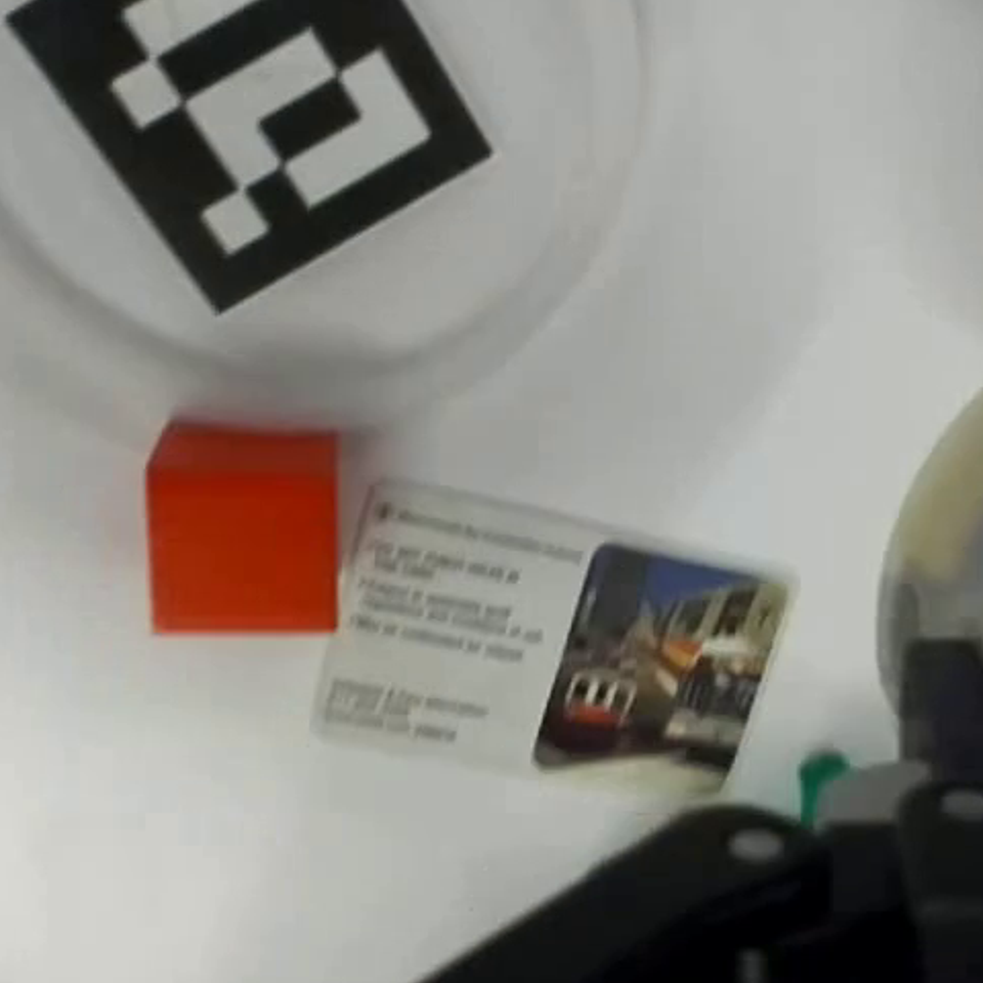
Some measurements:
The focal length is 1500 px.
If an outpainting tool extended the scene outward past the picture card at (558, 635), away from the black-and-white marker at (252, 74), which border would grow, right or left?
Right.
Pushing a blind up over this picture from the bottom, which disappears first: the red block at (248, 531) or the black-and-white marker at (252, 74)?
The red block.
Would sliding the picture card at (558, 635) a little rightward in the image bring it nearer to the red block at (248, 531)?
No.
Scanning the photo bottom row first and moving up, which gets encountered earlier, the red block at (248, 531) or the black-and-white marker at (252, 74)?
The red block.
